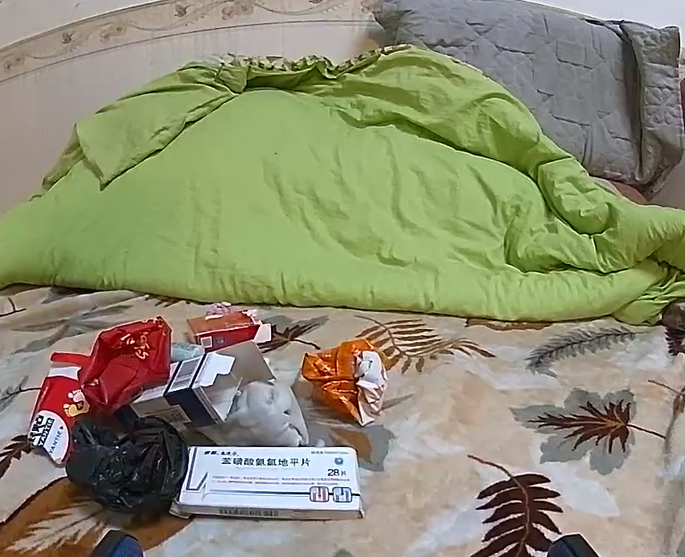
Point (228, 530) lies at roughly 0.263 meters from the camera.
The estimated depth of point (605, 212) from the camera is 0.667 meters.
The z-distance from the camera to point (465, 239) is 0.742 meters.
Relative to the camera, point (49, 162) sits at a depth of 1.075 meters.
Looking at point (262, 94) and point (265, 181), what sits nearer the lens is point (265, 181).
The distance between the camera and point (600, 480) comes out to 0.311 meters.
